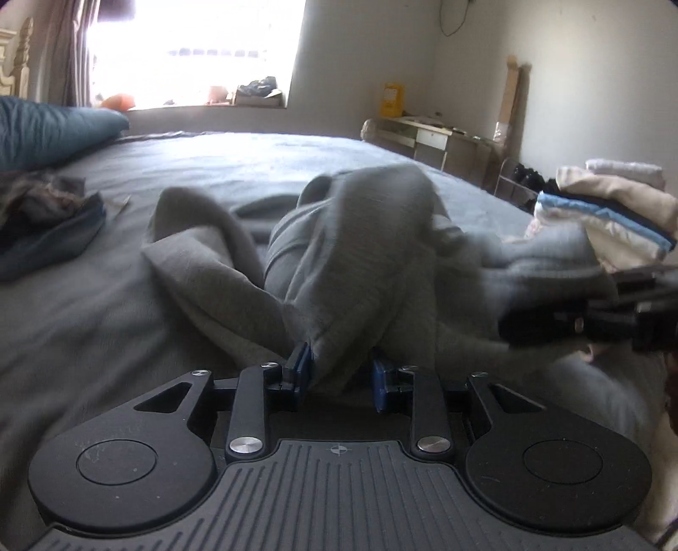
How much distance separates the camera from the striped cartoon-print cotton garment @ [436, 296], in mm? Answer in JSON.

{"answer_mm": null}

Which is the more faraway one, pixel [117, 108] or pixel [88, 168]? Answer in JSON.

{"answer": "pixel [117, 108]"}

